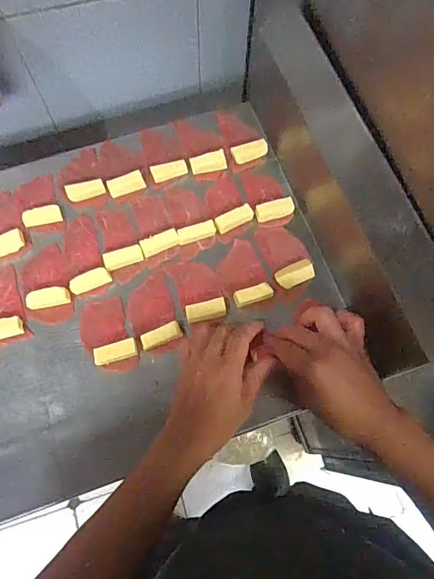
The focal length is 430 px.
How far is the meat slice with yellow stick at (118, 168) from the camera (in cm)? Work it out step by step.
Edge pixels: (115, 143), (115, 198)
True span ≈ 7.5 cm
Span in pixels = 198 - 143 = 55 px
Distance = focal length · true span / span in pixels = 430 · 7.5 / 55 = 58.6 cm
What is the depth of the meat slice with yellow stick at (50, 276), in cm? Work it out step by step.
Edge pixels: (46, 247), (54, 323)
True span ≈ 9.2 cm
Span in pixels = √((54 - 46)² + (323 - 247)²) = 76 px
Distance = focal length · true span / span in pixels = 430 · 9.2 / 76 = 52.1 cm
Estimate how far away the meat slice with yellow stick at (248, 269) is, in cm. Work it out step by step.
Edge pixels: (233, 244), (253, 303)
True span ≈ 7.7 cm
Span in pixels = √((253 - 233)² + (303 - 244)²) = 62 px
Distance = focal length · true span / span in pixels = 430 · 7.7 / 62 = 53.4 cm
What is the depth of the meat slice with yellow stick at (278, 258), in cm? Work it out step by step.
Edge pixels: (266, 227), (289, 302)
True span ≈ 9.8 cm
Span in pixels = √((289 - 266)² + (302 - 227)²) = 78 px
Distance = focal length · true span / span in pixels = 430 · 9.8 / 78 = 54.0 cm
